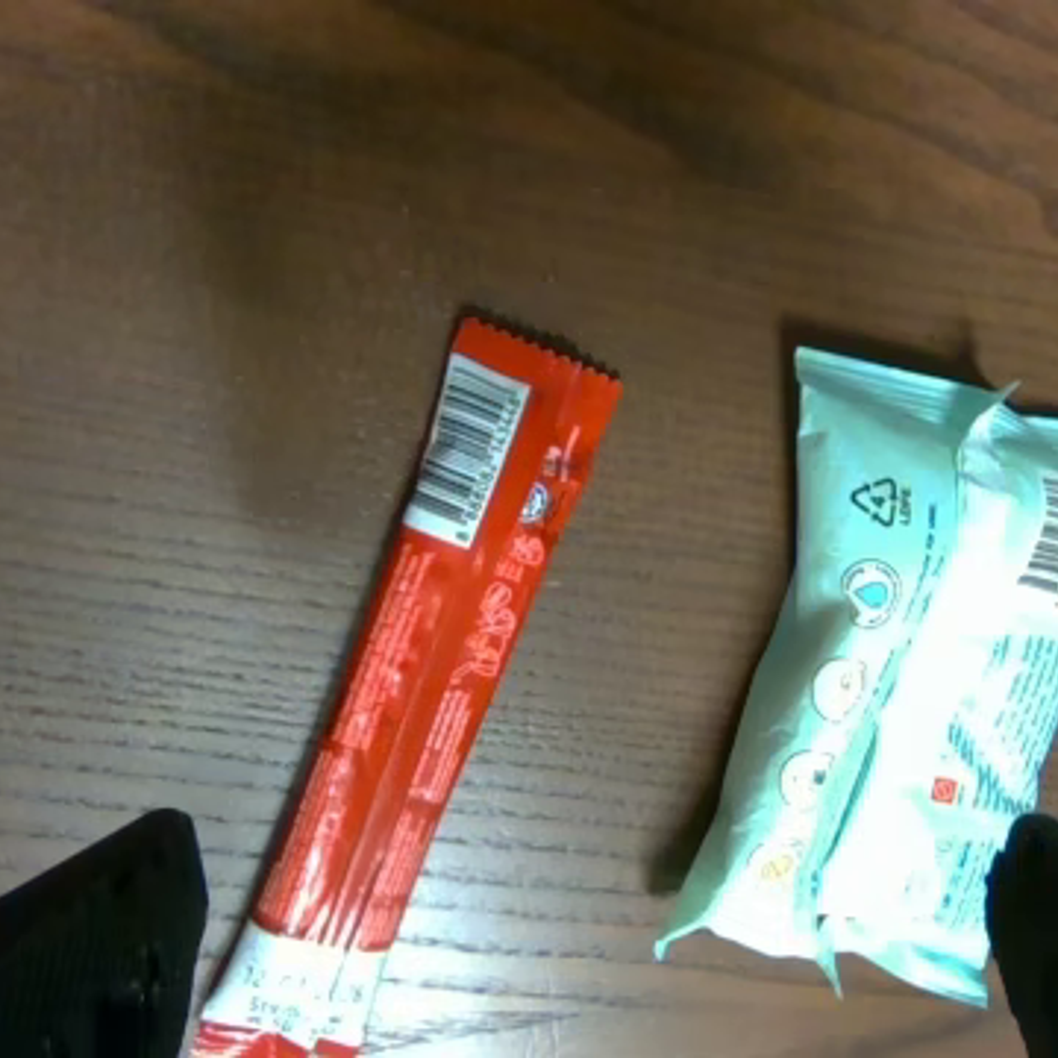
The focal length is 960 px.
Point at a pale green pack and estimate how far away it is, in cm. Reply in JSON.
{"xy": [965, 498], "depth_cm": 18.2}
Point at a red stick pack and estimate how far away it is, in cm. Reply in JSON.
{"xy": [527, 401], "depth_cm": 17.9}
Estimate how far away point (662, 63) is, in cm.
18.0
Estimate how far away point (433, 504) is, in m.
0.177
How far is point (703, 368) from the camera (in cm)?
19.2
